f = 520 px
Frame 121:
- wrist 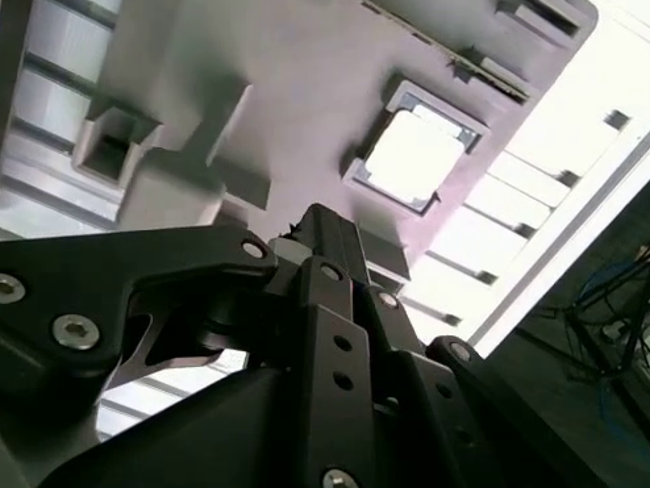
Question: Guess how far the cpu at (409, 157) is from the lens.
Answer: 11.4 in

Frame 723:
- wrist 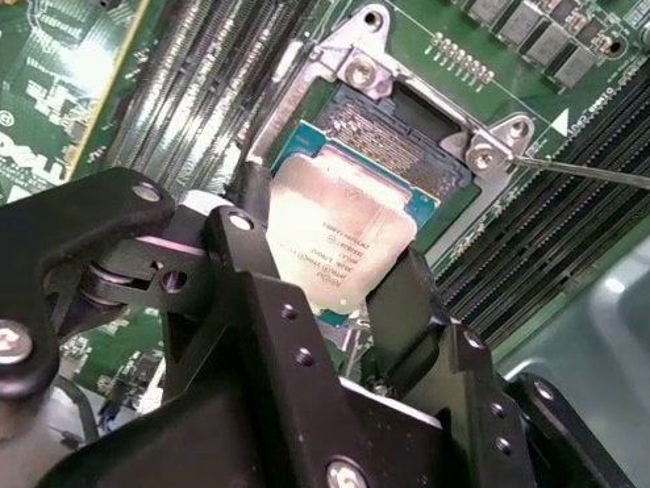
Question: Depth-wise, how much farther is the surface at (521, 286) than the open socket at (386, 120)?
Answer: 1.2 in

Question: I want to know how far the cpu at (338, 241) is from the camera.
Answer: 6.1 in

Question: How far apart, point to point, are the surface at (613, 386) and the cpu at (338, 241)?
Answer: 3.9 in

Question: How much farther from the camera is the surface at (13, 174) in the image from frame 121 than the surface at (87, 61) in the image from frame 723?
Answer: 6.1 in

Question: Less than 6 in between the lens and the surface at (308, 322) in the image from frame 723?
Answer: yes

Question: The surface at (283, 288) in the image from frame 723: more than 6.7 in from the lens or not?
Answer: no

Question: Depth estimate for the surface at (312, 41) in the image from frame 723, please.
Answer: 6.1 in

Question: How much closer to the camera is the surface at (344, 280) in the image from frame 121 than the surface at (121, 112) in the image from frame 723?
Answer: 1.1 in

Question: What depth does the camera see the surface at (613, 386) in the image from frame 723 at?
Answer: 6.6 in

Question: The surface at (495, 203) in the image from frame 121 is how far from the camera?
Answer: 13.0 in

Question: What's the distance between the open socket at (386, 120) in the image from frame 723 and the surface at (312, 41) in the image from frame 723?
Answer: 1.3 in

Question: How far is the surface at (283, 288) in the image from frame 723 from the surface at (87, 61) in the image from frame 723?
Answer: 4.4 in

